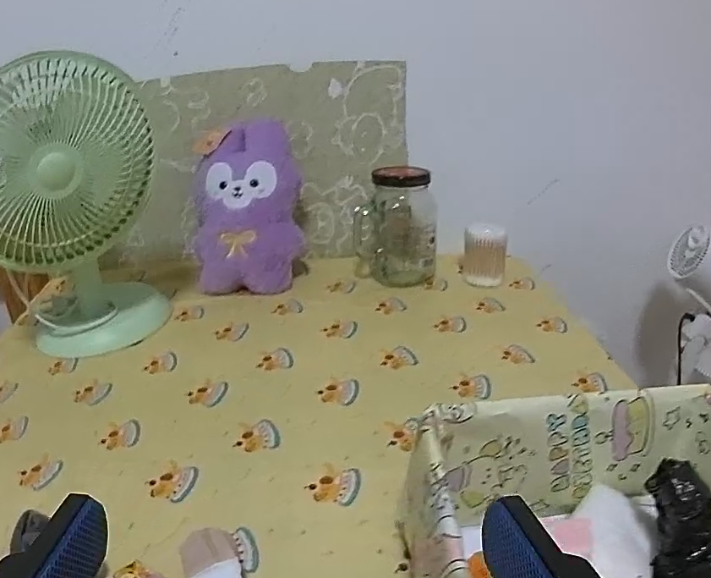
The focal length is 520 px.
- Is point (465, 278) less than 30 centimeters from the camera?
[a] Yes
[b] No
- [b] No
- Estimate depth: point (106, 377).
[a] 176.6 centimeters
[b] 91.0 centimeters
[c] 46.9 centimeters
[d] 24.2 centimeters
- [c] 46.9 centimeters
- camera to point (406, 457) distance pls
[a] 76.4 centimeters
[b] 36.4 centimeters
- [b] 36.4 centimeters
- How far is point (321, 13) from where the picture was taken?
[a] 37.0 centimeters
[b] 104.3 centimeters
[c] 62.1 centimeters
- [c] 62.1 centimeters
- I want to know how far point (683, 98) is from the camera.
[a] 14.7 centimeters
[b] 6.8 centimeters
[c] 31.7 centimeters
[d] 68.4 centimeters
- [d] 68.4 centimeters
